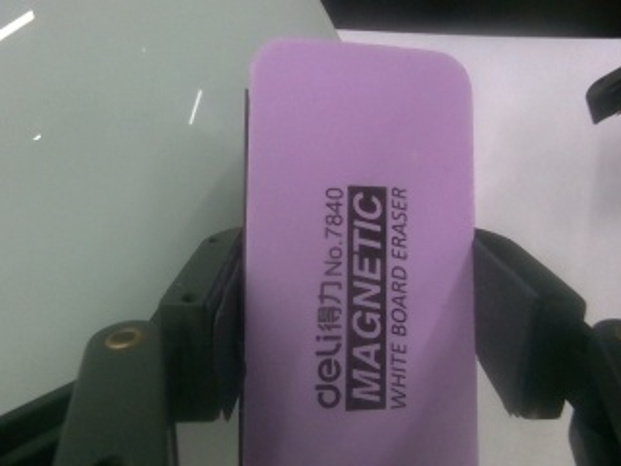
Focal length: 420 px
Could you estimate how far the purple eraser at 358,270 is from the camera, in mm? It's about 80 millimetres away.
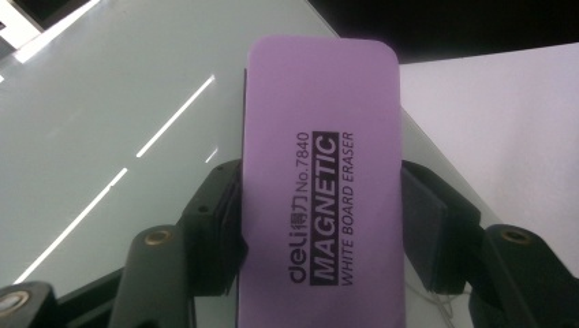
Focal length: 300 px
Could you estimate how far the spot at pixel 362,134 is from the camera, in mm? It's about 85 millimetres away.
